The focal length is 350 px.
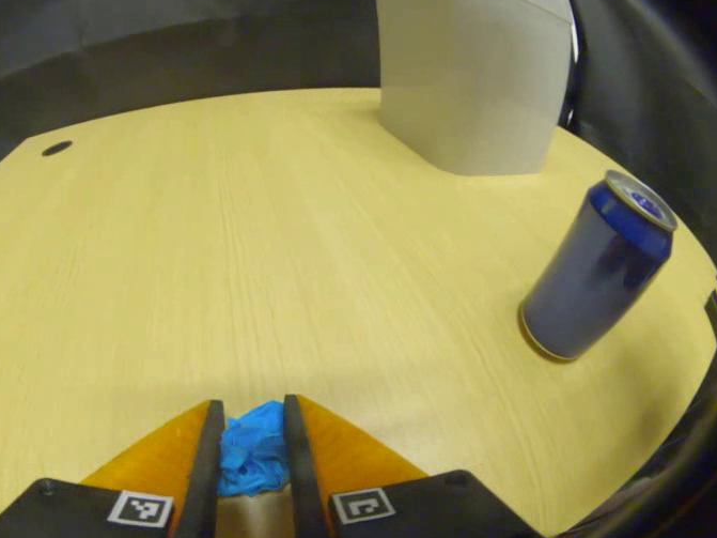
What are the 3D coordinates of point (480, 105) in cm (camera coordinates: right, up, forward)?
(11.6, 15.1, 25.1)

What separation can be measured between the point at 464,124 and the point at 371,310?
0.687 ft

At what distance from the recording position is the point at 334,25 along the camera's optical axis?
430mm

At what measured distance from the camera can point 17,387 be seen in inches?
3.96

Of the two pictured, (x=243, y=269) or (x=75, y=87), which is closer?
(x=243, y=269)

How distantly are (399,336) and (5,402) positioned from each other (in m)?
0.215

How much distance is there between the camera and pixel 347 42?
0.461 meters

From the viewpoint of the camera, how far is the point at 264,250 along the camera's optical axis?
0.204 m

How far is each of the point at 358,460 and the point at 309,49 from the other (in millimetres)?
596

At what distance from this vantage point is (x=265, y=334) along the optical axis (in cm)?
16.0

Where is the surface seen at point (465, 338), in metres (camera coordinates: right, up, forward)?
(0.060, -0.041, 0.176)

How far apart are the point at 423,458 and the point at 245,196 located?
230 millimetres

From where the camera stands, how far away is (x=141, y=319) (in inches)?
6.00

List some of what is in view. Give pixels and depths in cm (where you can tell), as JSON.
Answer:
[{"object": "blue pop can", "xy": [596, 267]}, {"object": "grey bin", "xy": [467, 71], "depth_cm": 22.8}, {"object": "wooden table", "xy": [205, 237], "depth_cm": 20.6}, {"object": "blue crumpled paper", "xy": [255, 454]}]

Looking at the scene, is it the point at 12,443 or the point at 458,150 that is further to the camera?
the point at 458,150

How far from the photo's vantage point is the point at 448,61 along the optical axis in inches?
9.22

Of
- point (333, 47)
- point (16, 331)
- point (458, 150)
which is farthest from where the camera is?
point (333, 47)

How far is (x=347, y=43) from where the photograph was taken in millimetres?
463
